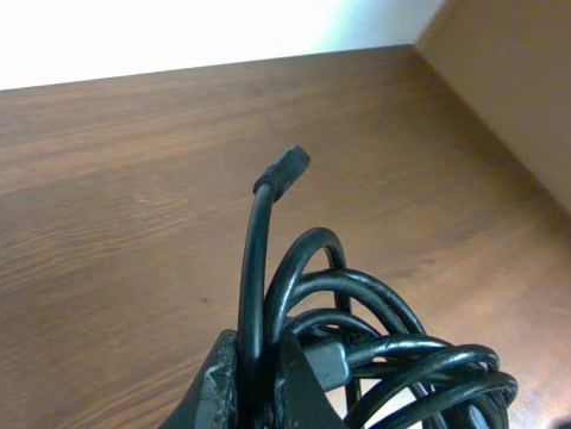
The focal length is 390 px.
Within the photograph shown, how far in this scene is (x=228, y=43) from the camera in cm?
58.6

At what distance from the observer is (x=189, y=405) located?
2.36 inches

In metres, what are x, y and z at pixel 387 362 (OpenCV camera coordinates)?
(0.033, 0.048, 0.126)

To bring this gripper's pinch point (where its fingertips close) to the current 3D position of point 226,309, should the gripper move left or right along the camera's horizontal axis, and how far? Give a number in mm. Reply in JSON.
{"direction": "left", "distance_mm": 57}

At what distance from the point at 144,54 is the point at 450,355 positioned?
530mm

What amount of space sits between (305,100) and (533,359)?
19.46 inches

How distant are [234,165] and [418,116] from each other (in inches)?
15.91

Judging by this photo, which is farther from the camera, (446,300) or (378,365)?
(446,300)

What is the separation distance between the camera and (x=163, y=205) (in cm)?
44.4

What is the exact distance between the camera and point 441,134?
73.3 cm

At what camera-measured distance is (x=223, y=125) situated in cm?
54.4

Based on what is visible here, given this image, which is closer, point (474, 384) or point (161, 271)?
point (474, 384)

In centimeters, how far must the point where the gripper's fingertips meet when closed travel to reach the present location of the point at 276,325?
0.8

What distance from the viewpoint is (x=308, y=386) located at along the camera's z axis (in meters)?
0.067

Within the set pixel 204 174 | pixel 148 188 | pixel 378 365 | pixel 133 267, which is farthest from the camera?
pixel 204 174

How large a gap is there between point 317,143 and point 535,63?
45.7cm

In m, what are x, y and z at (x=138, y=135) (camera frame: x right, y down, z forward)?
(-0.188, -0.101, 0.484)

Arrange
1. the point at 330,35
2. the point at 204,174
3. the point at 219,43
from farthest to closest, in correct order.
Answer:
the point at 330,35 > the point at 219,43 > the point at 204,174

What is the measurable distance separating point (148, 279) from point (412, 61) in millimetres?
731

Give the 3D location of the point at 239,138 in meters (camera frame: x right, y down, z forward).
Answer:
(-0.065, -0.107, 0.543)

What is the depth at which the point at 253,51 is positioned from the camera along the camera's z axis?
24.87 inches

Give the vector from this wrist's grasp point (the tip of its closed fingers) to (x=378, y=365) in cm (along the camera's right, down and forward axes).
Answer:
(3.6, 1.4, 3.0)

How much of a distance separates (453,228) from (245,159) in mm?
335

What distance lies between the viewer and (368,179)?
594mm

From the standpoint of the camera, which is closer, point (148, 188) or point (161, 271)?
point (161, 271)

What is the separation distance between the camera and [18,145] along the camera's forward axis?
415 millimetres

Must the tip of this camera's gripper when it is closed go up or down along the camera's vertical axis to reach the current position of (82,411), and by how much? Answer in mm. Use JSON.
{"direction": "down", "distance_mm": 132}
